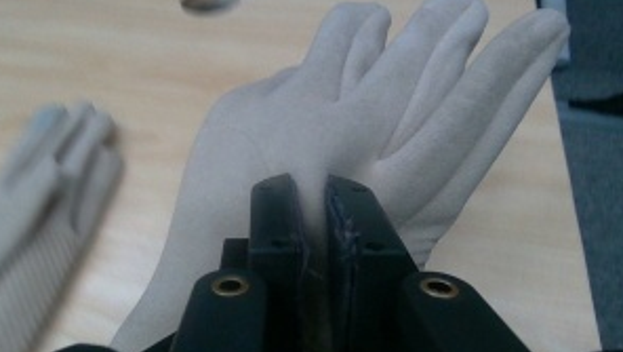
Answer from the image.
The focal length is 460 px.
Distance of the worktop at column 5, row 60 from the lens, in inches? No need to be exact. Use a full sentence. From where the picture was taken, the worktop at column 5, row 60 is about 13 in away.
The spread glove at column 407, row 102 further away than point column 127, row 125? No
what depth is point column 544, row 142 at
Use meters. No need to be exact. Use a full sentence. Looking through the camera, point column 544, row 142 is about 0.27 m away.
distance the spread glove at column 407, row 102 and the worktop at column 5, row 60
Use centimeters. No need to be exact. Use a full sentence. The actual distance between the spread glove at column 407, row 102 and the worktop at column 5, row 60 is close to 33 cm.
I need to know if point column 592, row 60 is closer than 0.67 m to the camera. No
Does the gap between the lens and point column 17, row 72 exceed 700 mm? No
